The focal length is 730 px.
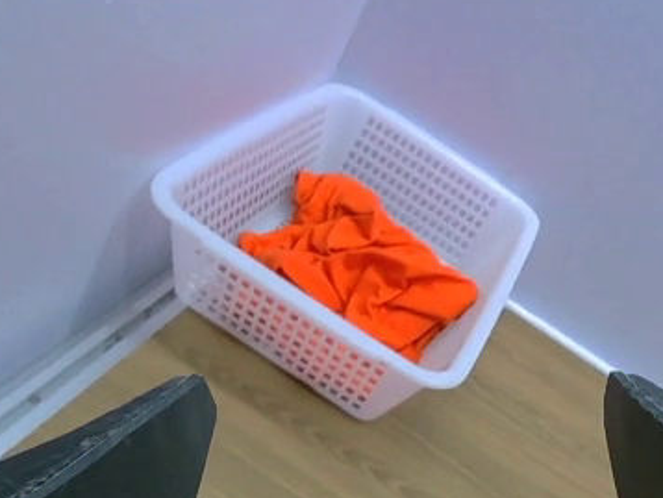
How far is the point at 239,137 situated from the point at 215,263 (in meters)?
0.136

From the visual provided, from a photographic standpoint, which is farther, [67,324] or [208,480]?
[67,324]

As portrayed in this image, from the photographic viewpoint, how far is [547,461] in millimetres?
617

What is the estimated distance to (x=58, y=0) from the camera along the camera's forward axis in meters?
0.361

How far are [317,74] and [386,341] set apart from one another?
291mm

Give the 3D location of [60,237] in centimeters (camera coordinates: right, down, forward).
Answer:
(-16.7, -0.6, 48.1)

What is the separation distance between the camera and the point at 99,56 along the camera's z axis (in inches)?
16.24

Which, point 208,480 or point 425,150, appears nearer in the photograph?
point 208,480

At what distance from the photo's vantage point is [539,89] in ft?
2.296

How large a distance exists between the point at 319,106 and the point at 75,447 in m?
0.651

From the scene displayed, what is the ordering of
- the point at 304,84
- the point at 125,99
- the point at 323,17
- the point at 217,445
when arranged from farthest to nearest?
the point at 304,84 → the point at 323,17 → the point at 217,445 → the point at 125,99

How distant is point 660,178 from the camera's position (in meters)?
0.678

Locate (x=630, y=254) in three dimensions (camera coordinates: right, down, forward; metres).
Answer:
(0.311, 0.005, 0.723)

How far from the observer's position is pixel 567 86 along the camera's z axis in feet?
2.248

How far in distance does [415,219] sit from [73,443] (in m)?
0.700

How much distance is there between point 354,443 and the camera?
0.550 m

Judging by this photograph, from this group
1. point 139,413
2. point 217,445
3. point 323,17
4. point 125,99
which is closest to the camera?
point 139,413

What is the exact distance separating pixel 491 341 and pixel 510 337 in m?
0.030

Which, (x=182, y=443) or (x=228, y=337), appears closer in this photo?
(x=182, y=443)

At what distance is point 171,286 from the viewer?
61.9cm

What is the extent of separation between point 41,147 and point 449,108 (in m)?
0.446

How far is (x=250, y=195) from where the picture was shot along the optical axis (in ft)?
2.193

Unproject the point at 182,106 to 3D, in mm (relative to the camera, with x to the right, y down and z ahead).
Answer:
(-99, -96, 523)
